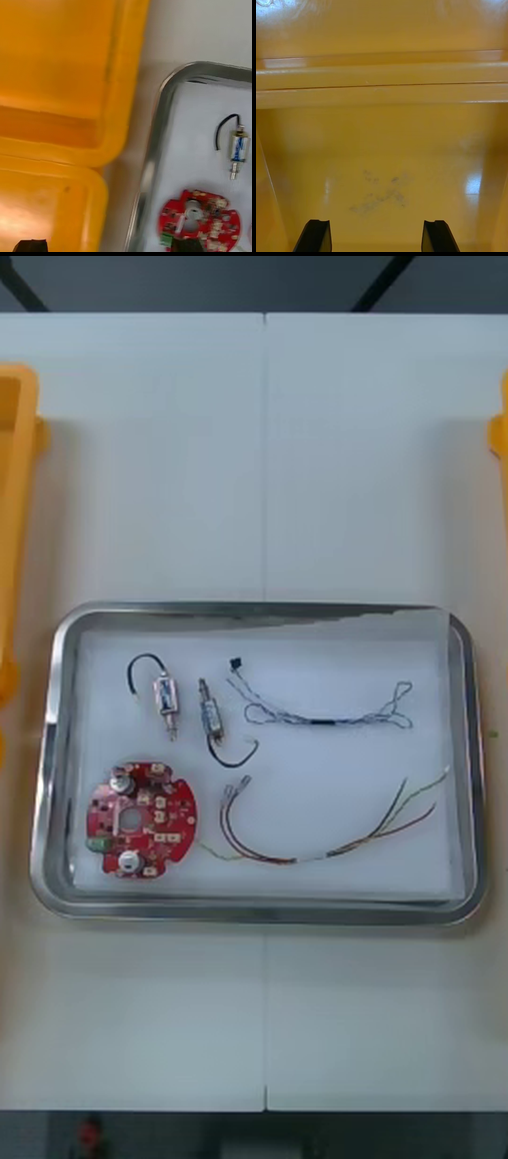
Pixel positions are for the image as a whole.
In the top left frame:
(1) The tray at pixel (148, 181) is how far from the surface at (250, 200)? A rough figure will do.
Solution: I'd say 13 centimeters.
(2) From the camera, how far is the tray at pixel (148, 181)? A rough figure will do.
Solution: Estimated at 27 centimeters.
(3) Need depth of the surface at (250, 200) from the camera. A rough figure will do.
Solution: 32 centimeters.
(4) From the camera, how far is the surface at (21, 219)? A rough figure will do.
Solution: That's 31 centimeters.
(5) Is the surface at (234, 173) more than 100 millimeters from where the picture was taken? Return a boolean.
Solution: True
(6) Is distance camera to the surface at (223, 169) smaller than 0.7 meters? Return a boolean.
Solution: True
